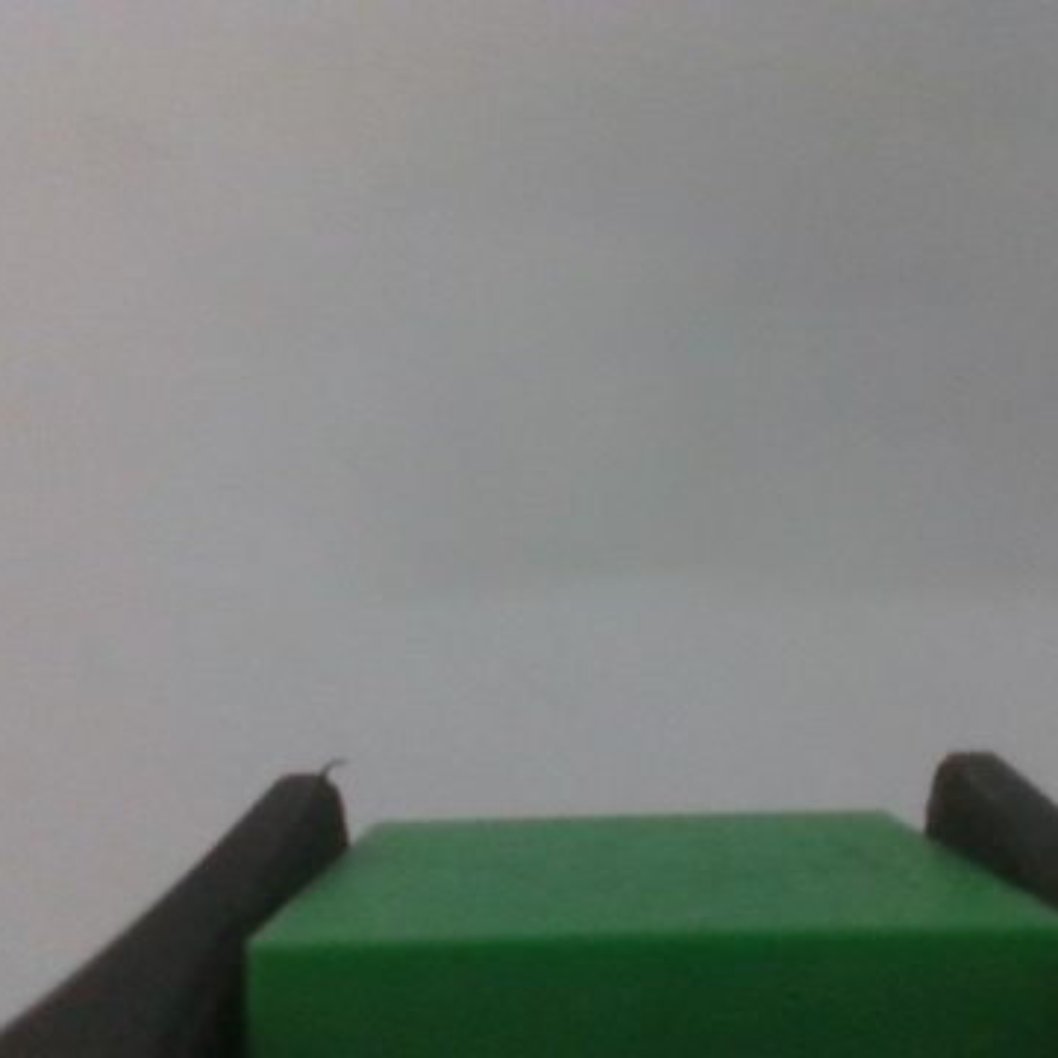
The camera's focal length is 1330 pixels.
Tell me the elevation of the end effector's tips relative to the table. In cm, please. 11
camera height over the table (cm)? 23
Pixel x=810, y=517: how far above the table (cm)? 0
